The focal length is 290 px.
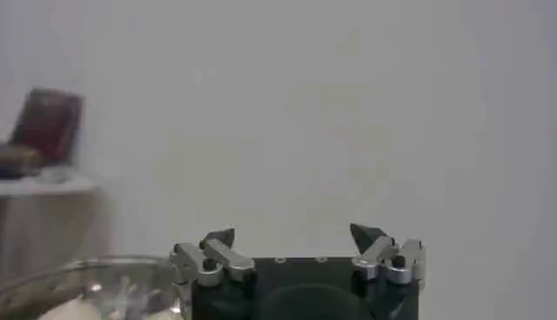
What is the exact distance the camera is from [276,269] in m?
0.134

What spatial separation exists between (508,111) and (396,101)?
0.473 ft

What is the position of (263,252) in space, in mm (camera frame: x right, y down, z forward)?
(-34, 174, 557)

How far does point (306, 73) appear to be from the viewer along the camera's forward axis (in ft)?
1.723

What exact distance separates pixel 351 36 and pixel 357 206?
0.954ft

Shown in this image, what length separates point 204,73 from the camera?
1.972 ft

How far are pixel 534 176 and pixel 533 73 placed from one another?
0.132 metres

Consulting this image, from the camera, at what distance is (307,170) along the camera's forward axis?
1.714 ft

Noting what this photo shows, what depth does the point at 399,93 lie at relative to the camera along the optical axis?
1.458ft

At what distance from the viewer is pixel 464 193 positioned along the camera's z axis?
1.308 feet

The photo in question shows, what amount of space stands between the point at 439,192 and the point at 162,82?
1.924 ft

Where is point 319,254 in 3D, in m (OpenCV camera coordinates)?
(0.071, 0.162, 0.508)

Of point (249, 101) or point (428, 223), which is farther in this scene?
point (249, 101)

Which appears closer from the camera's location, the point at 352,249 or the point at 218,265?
the point at 218,265

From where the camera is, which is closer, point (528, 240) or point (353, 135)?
point (528, 240)

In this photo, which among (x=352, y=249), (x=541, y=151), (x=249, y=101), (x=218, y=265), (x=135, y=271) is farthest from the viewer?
(x=249, y=101)

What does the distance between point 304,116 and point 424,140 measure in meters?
0.207

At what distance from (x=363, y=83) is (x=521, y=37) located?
8.23 inches

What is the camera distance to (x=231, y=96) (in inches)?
23.11

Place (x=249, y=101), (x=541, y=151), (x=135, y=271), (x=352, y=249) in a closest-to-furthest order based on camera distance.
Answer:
(x=541, y=151) → (x=135, y=271) → (x=352, y=249) → (x=249, y=101)

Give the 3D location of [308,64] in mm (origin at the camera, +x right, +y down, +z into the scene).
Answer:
(52, -183, 525)

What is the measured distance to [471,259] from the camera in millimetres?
394

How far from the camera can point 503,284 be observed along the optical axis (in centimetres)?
37.5
